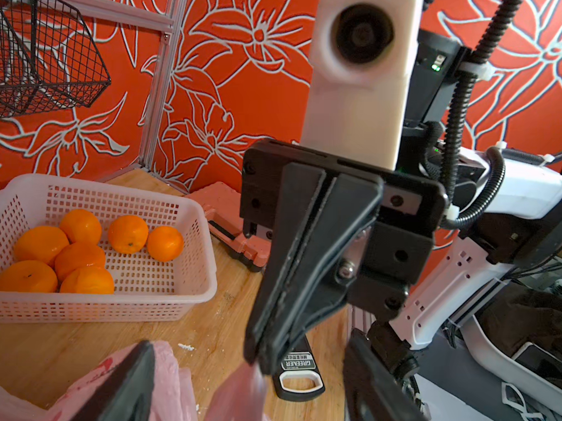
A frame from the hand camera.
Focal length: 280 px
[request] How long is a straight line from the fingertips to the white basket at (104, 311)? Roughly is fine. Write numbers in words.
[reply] Four hundred twenty millimetres.
